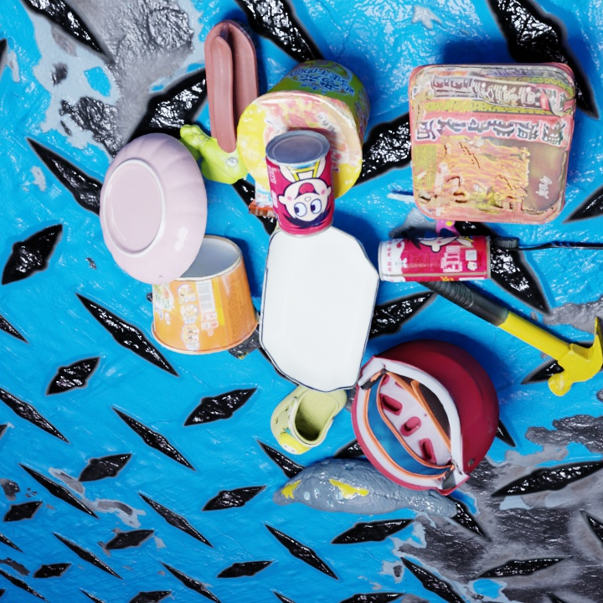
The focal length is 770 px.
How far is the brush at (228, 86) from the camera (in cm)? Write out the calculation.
Edge pixels: (225, 19), (233, 151)
Real size across the line of sight ≈ 14.8 cm
Apparent size = sqrt((233 - 225)^2 + (151 - 19)^2) = 132 px
Distance = focal length * real size / apparent size = 770 * 14.8 / 132 = 86.3 cm
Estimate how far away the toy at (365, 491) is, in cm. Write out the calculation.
Edge pixels: (273, 495), (457, 509)
Real size across the line of sight ≈ 31.8 cm
Apparent size = sqrt((457 - 273)^2 + (509 - 495)^2) = 185 px
Distance = focal length * real size / apparent size = 770 * 31.8 / 185 = 132.4 cm
